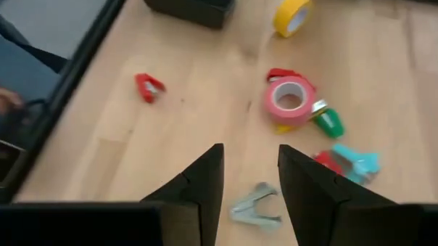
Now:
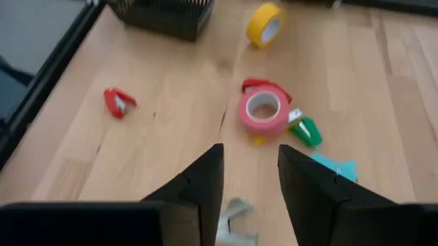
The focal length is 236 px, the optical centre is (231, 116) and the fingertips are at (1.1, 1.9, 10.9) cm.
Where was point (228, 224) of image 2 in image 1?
[254, 205]
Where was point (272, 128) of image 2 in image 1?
[296, 117]
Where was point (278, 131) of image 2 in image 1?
[301, 121]
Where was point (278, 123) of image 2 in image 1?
[302, 113]
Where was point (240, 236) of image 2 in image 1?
[264, 218]
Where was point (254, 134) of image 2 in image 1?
[278, 123]
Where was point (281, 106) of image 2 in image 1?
[306, 97]
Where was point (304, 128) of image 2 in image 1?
[327, 119]
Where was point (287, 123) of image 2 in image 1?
[311, 114]
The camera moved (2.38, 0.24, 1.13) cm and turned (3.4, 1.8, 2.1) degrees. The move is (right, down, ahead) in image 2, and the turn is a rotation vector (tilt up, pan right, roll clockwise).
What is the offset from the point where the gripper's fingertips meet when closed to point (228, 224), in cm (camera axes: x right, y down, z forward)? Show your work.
Match in image 1: (254, 205)
Lens distortion: small
With the camera's turn undone = (254, 205) rotated by (-3.4, -1.8, -2.1) degrees = (251, 220)
Disparity in x = 251 - 228 = 23 px
Pixels from centre = 251 - 231 = 20 px
Depth = (focal length × move right - pixels from centre × move ahead) / disparity = (236 × 2.38 - 20 × 1.13) / 23 = (561.68 - 22.6) / 23 = 539.08 / 23 = 23.4 cm
Right of the camera = (x - centre x) × depth / focal length = (228 - 231) × 23.4 / 236 = -0.3 cm
Down from the camera = (y - centre y) × depth / focal length = (224 - 116) × 23.4 / 236 = 10.7 cm
Offset = (right, down, depth) - fingertips = (-0.3, 10.7, 23.4) - (1.1, 1.9, 10.9) = (-1.4, 8.8, 12.5) cm
Is that point where the fingertips would close? no
